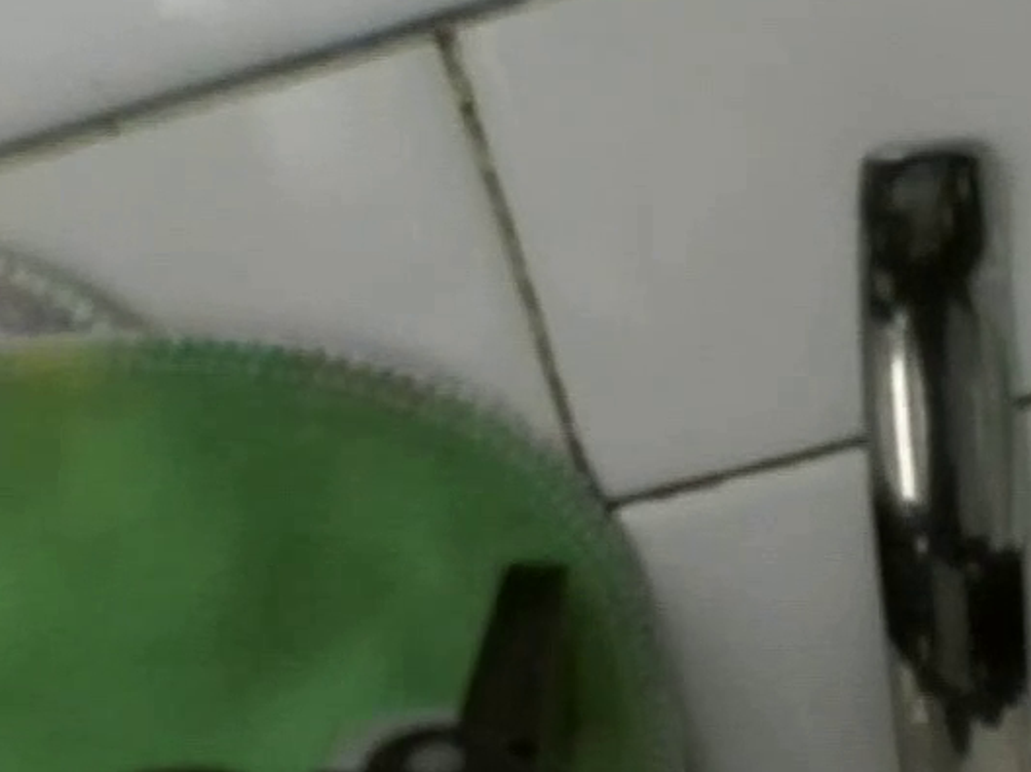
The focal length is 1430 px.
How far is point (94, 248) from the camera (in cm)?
15.5
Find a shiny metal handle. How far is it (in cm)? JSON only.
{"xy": [930, 256], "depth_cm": 14.8}
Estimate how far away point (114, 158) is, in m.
0.152
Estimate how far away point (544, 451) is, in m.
0.156
